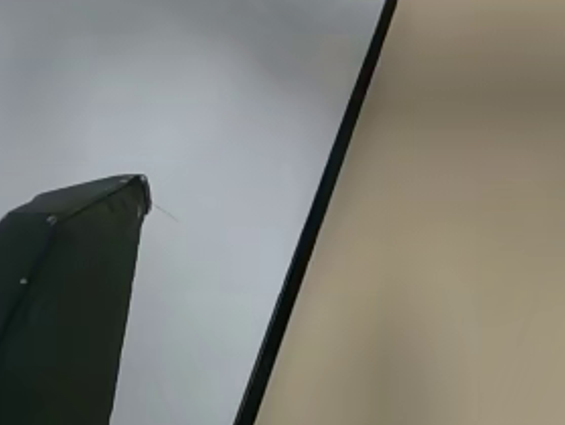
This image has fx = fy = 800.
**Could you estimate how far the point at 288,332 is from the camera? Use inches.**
8.5 inches.

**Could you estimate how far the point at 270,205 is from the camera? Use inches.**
9.0 inches.

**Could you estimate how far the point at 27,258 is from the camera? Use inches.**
2.9 inches.

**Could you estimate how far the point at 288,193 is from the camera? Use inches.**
9.2 inches.

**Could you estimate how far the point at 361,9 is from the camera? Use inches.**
11.1 inches.

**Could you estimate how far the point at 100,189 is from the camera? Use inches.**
3.7 inches.

